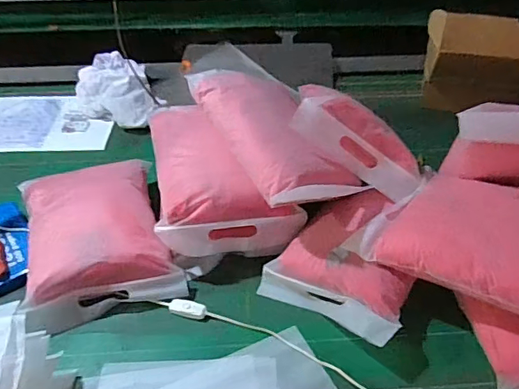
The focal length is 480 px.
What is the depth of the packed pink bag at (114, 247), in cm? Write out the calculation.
Endpoints: (26, 328), (187, 280)
Physical size: about 27.3 cm
Size in the image = sqrt((187 - 26)^2 + (328 - 280)^2) = 168 px
Distance from the camera = focal length * physical size / size in the image = 480 * 27.3 / 168 = 78.0 cm
